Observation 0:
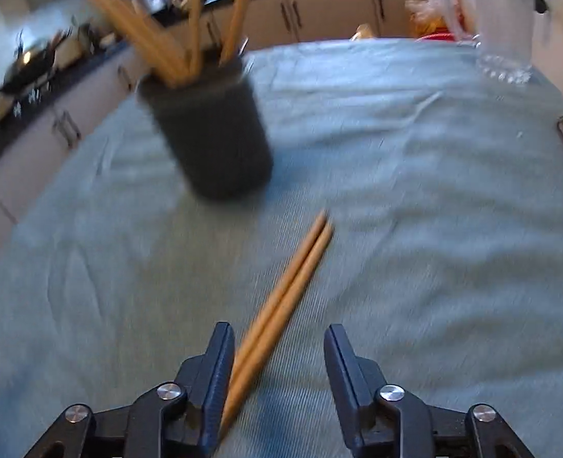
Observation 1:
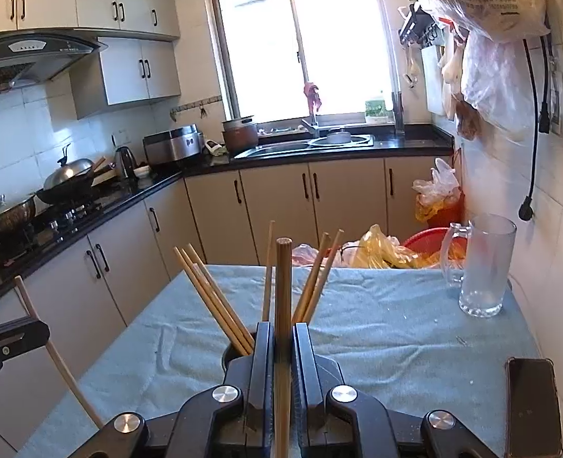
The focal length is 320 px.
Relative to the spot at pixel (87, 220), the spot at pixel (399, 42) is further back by 44 centimeters.
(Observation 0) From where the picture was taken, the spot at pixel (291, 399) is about 13 centimeters away.
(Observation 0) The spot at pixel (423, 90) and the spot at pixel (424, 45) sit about 18 centimeters from each other.
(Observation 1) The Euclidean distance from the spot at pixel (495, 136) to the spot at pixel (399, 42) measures 122 centimeters.
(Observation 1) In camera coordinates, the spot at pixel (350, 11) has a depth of 165 centimeters.
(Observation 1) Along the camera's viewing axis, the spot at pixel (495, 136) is 73 centimeters out.
